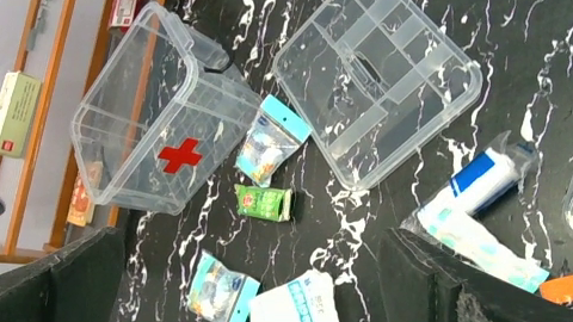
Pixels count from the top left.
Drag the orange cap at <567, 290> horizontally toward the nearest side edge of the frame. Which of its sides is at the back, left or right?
left

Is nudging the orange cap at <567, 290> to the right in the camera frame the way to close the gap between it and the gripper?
no

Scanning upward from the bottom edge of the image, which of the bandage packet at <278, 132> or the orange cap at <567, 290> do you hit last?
the bandage packet

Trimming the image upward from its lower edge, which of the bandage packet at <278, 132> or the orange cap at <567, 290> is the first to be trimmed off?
the orange cap

